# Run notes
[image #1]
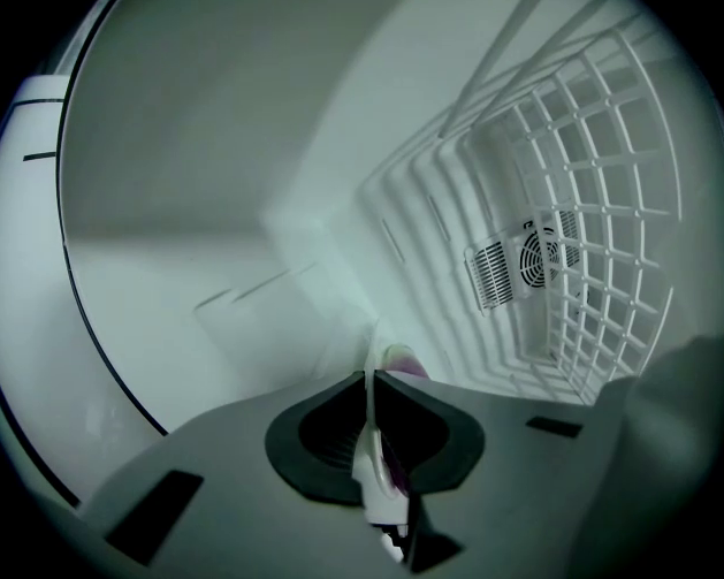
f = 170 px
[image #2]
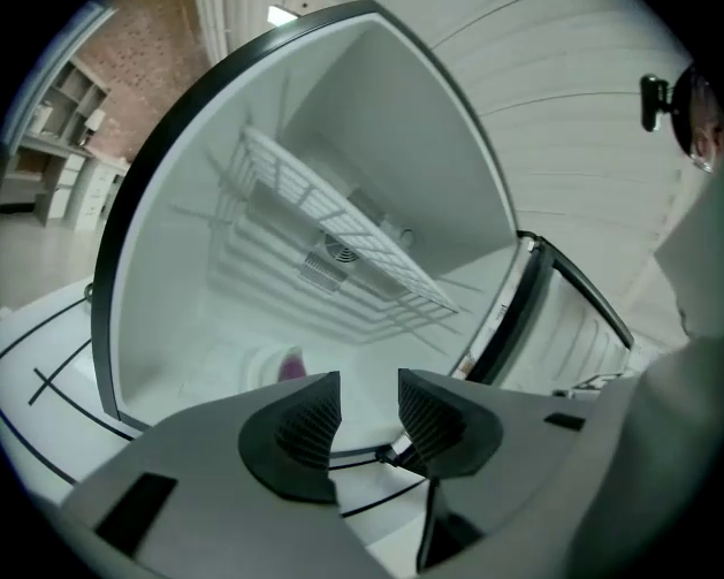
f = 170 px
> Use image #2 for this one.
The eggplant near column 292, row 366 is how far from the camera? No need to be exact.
245 millimetres
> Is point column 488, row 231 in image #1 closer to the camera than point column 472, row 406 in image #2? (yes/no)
no
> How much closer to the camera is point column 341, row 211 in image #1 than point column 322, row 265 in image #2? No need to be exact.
130 millimetres
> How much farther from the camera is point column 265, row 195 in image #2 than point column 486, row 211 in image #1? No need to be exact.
67 millimetres
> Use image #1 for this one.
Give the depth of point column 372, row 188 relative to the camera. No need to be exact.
176 millimetres
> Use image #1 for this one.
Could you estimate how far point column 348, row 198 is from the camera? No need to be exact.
183 millimetres
